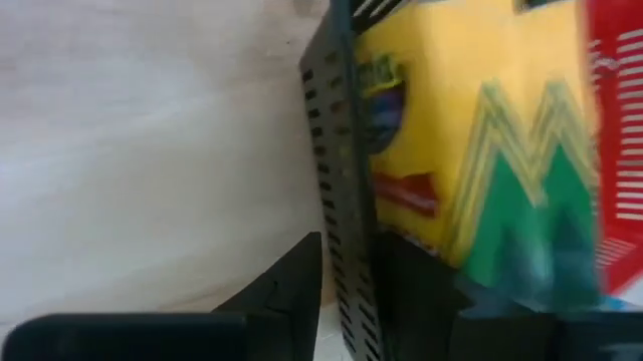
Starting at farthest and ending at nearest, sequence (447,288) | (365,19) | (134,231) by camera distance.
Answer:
(134,231)
(365,19)
(447,288)

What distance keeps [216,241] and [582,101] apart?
0.122 metres

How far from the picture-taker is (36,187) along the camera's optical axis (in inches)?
3.73

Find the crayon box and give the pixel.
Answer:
[472,150]

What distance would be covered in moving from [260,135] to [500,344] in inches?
4.05

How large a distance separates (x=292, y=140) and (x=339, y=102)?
0.043 meters

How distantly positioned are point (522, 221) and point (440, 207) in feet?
0.072

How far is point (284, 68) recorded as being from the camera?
0.418 ft

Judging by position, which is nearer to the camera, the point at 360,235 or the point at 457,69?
the point at 457,69

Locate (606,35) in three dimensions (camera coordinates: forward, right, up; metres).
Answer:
(0.187, 0.164, 0.086)

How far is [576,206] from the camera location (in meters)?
0.088

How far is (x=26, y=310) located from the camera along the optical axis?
96 millimetres

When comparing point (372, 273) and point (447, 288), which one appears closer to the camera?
point (447, 288)

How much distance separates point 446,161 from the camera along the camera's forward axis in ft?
0.255

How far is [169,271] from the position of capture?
11.4 centimetres

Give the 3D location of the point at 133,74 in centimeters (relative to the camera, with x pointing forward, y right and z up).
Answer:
(10.3, -6.1, 3.5)

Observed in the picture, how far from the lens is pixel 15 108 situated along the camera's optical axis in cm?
9.1

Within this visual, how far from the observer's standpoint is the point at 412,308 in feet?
0.249
